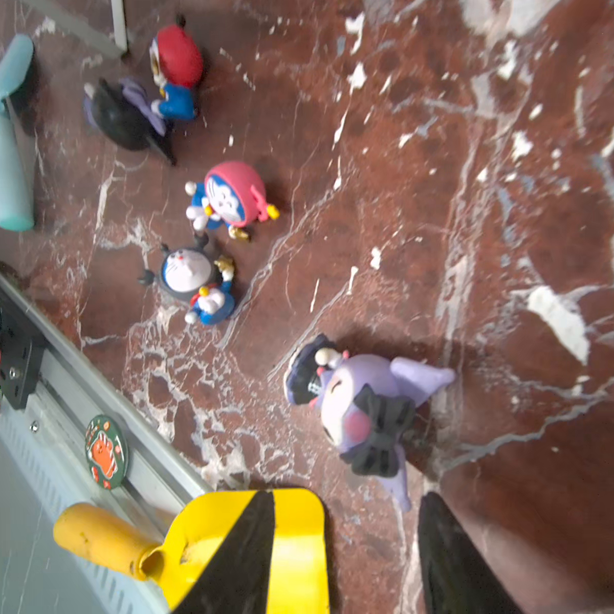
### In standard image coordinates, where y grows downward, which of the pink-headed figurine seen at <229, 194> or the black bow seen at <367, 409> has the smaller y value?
the pink-headed figurine

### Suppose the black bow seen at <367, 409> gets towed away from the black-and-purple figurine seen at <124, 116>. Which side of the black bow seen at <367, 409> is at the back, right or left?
left

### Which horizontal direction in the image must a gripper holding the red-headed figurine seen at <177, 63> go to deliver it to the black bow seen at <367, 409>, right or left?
right

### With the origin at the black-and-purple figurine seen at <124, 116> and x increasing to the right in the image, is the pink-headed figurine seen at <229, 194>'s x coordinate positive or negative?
positive

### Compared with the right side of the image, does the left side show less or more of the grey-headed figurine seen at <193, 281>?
more

